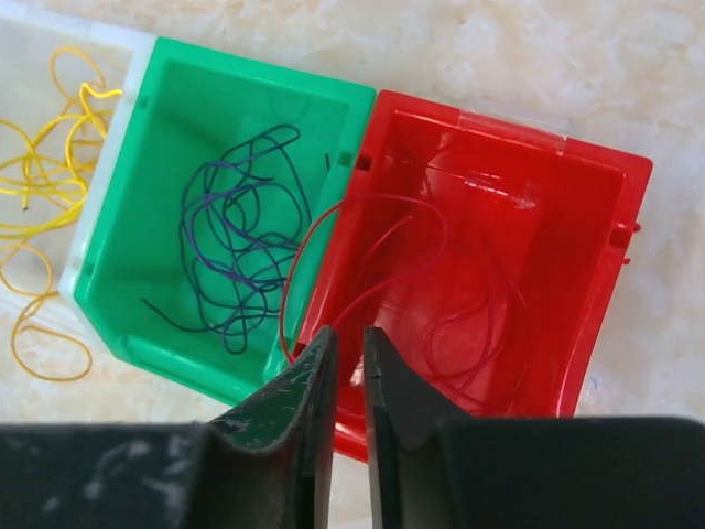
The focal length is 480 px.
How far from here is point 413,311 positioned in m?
0.281

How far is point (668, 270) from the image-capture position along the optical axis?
0.827ft

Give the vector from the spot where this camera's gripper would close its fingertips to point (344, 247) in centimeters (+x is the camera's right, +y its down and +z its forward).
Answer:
(-0.4, -2.9, 6.5)

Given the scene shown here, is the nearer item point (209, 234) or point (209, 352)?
point (209, 352)

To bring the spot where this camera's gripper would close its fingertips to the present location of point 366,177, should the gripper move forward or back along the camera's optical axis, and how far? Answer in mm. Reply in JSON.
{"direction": "forward", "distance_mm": 64}

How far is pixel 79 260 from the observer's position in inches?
9.74

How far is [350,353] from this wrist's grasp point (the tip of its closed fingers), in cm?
12.2

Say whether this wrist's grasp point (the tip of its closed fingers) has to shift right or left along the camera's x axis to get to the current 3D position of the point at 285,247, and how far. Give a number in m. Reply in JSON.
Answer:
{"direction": "left", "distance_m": 0.041}

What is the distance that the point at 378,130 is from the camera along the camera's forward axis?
0.214 m

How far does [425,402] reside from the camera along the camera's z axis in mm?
85

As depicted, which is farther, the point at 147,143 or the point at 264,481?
the point at 147,143

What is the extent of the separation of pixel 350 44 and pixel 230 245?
0.488 ft

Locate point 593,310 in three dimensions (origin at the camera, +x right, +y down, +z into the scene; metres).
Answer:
(0.097, 0.018, 0.189)

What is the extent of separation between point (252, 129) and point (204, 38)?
0.278ft

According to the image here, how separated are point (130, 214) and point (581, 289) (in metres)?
0.223

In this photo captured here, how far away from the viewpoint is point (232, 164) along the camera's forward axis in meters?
0.298

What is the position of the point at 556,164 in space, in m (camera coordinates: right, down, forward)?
(0.088, -0.043, 0.203)

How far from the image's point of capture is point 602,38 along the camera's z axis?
0.268m

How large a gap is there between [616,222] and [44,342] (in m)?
0.369

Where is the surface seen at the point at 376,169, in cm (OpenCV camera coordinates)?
(1.1, -4.3, 21.4)

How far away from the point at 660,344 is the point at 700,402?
3.6 centimetres

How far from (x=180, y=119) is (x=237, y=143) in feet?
0.170

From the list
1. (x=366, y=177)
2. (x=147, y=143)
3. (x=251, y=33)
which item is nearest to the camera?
(x=366, y=177)

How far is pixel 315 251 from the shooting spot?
0.713 ft

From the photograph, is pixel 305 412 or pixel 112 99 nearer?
pixel 305 412

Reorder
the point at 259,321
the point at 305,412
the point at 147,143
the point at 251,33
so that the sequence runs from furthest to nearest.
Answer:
the point at 251,33 > the point at 259,321 > the point at 147,143 > the point at 305,412

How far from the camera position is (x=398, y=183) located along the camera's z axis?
0.251 metres
